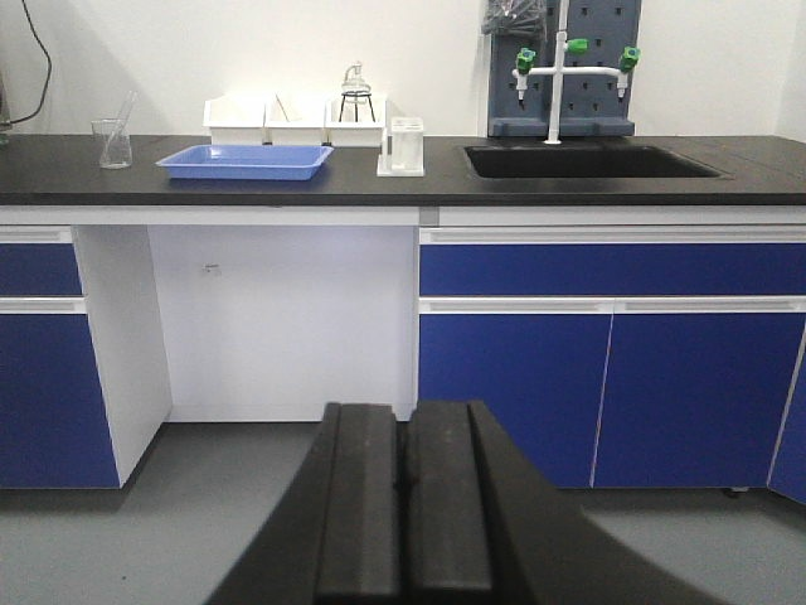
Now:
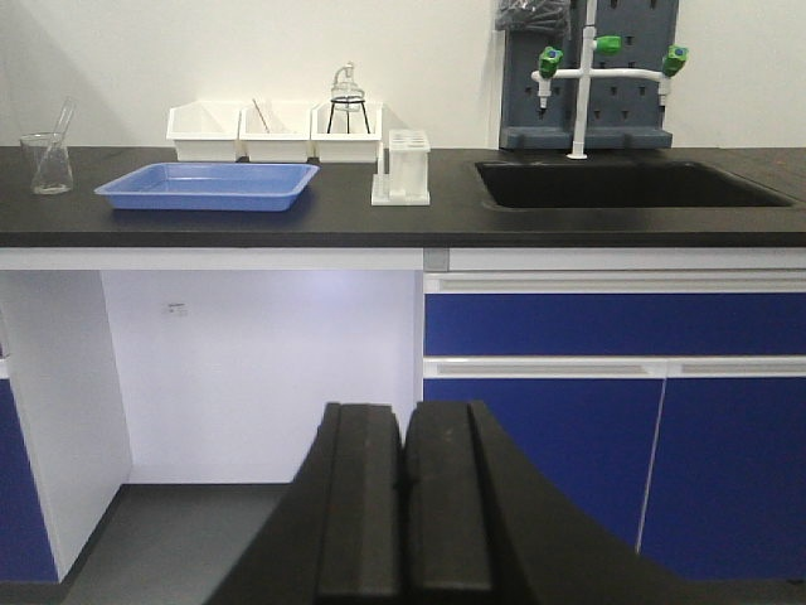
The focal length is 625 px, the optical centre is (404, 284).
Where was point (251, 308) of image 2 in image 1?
[274, 269]
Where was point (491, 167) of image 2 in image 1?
[479, 150]
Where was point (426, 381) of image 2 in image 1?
[421, 316]
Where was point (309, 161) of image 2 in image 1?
[324, 145]
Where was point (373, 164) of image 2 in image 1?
[378, 147]
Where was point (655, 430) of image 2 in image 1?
[606, 357]
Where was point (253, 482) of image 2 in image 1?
[275, 421]
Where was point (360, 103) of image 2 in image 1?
[367, 97]
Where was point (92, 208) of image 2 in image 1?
[152, 178]
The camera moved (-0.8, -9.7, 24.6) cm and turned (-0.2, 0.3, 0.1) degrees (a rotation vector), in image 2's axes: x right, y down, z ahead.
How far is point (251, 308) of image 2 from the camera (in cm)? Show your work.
In image 1: (274, 269)
Lens distortion: small
With the camera's turn undone = (274, 269) rotated by (0.2, -0.3, -0.1) degrees = (271, 267)
Shift in y = 267 - 308 = -41 px
Pixels from centre = 267 - 284 = -17 px
Depth = (focal length * move down - pixels from centre * move ahead) / shift = (625 * (-9.7) - (-17) * 24.6) / (-41) = (-6062.5 - (-418.2)) / (-41) = -5644.3 / (-41) = 137.7 cm
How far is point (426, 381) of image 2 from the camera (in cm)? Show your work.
In image 1: (421, 316)
Lens distortion: small
With the camera's turn undone = (421, 316) rotated by (0.2, -0.3, -0.1) degrees = (418, 314)
Shift in y = 314 - 381 = -67 px
Pixels from centre = 314 - 284 = 30 px
Depth = (focal length * move down - pixels from centre * move ahead) / shift = (625 * (-9.7) - 30 * 24.6) / (-67) = (-6062.5 - 738) / (-67) = -6800.5 / (-67) = 101.5 cm
